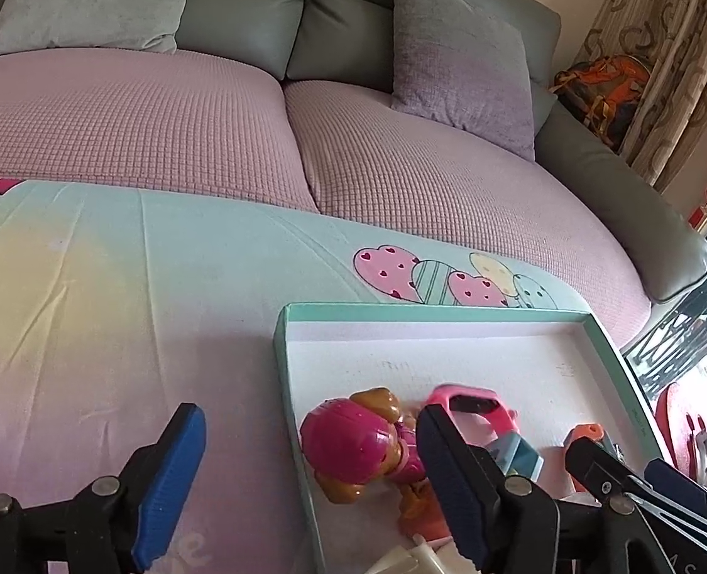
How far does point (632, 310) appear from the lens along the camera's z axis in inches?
25.72

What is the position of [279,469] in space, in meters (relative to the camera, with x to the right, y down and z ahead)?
(-0.033, 0.083, 0.160)

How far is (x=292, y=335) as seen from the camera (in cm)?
20.4

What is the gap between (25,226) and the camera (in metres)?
0.186

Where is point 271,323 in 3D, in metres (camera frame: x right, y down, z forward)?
(-0.047, 0.021, 0.216)

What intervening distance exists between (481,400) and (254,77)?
0.663 meters

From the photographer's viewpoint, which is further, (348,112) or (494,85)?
(494,85)

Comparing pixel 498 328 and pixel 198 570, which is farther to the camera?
pixel 498 328

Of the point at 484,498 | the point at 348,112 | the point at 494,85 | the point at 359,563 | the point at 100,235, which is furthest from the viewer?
the point at 494,85

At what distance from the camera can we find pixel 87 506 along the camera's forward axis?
55 mm

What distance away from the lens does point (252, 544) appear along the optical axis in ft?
0.430

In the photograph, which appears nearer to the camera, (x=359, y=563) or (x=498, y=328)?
(x=359, y=563)

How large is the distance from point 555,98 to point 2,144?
133.2 cm

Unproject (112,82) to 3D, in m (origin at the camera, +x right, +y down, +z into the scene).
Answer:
(-0.302, -0.276, 0.379)

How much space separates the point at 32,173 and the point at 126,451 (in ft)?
0.890

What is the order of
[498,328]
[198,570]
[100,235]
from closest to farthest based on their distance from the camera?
1. [198,570]
2. [100,235]
3. [498,328]

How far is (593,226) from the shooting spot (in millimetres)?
694

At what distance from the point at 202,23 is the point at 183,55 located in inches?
4.63

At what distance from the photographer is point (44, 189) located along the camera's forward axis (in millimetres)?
218

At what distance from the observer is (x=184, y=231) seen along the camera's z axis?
0.242m

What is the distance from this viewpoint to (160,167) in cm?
30.6

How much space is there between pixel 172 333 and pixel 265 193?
0.675 feet

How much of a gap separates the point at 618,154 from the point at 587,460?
4.179 ft
